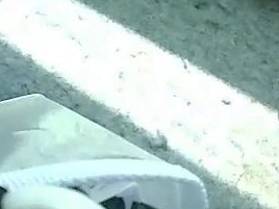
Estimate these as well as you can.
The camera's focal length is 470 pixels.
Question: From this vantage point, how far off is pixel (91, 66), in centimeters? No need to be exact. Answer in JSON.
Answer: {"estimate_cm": 35}

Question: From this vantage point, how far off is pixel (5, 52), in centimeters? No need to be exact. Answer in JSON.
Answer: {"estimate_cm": 34}

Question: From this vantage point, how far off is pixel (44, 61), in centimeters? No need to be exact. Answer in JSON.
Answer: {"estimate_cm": 34}

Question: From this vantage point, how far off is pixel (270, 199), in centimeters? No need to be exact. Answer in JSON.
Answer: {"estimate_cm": 31}

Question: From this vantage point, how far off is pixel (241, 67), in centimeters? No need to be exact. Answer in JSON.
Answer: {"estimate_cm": 36}

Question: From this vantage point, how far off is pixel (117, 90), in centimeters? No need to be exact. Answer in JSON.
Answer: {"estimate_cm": 34}

